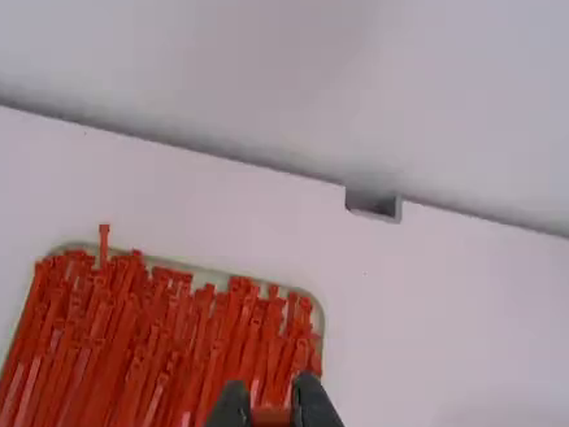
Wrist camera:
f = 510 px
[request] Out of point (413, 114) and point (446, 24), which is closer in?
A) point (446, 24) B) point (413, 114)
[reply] A) point (446, 24)
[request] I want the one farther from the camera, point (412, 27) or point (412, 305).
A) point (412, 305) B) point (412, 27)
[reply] A) point (412, 305)
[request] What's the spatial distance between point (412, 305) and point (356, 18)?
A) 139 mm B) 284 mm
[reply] B) 284 mm
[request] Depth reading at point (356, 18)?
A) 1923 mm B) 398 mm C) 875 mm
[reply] B) 398 mm
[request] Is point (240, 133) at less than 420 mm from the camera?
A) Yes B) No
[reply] B) No
